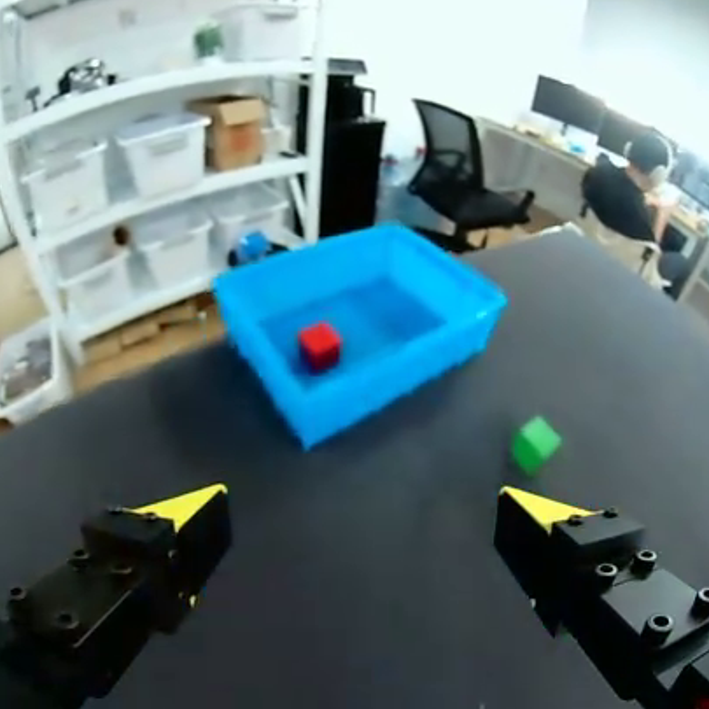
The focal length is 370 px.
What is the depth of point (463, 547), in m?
0.236
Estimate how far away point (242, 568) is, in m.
0.211
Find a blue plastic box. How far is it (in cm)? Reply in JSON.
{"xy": [410, 312], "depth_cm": 41.3}
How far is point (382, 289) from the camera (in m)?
0.437
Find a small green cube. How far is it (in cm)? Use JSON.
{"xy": [534, 443], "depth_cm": 27.2}
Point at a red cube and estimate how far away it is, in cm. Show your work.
Pixel: (321, 343)
Edges: (310, 326), (331, 367)
Span in pixels = √((331 − 310)² + (367 − 326)²) = 46 px
Actual span ≈ 4.1 cm
Depth = focal length × actual span / span in pixels = 370 × 4.1 / 46 = 33.0 cm
